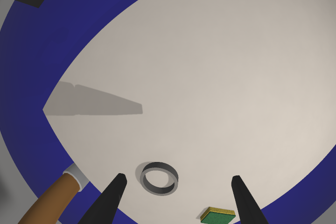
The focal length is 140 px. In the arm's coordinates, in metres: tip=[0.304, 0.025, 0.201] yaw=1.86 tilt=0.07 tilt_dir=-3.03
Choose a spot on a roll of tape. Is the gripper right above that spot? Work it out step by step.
Roll of tape: pixel (156, 189)
Spot straight below the gripper: (182, 124)
Offset right in the image ≈ -0.071 m
Offset up in the image ≈ -0.174 m
Image right, in the arm's axes = (cos(yaw), sin(yaw)) = (cos(1.86), sin(1.86)) = (-0.285, 0.958)
Image up, in the arm's axes = (-sin(yaw), cos(yaw)) = (-0.958, -0.285)
Move = offset right * image right + offset up * image up = -0.071 * (-0.285, 0.958) + (-0.174) * (-0.958, -0.285) = (0.187, -0.018) m
Target = tip + move = (0.304, 0.025) + (0.187, -0.018) = (0.491, 0.007) m
Length of the move = sqrt(0.187^2 + (-0.018)^2) = 0.188 m
Lined up (within 0.02 m)? 0.188 >= 0.02, so no
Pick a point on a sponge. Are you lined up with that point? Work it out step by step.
Sponge: pixel (217, 216)
Spot straight below the gripper: (182, 124)
Offset right in the image ≈ 0.097 m
Offset up in the image ≈ -0.282 m
Image right, in the arm's axes = (cos(yaw), sin(yaw)) = (cos(1.86), sin(1.86)) = (-0.285, 0.958)
Image up, in the arm's axes = (-sin(yaw), cos(yaw)) = (-0.958, -0.285)
Move = offset right * image right + offset up * image up = 0.097 * (-0.285, 0.958) + (-0.282) * (-0.958, -0.285) = (0.243, 0.173) m
Target = tip + move = (0.304, 0.025) + (0.243, 0.173) = (0.547, 0.198) m
Length of the move = sqrt(0.243^2 + 0.173^2) = 0.298 m
Lined up (within 0.02 m)? 0.298 >= 0.02, so no
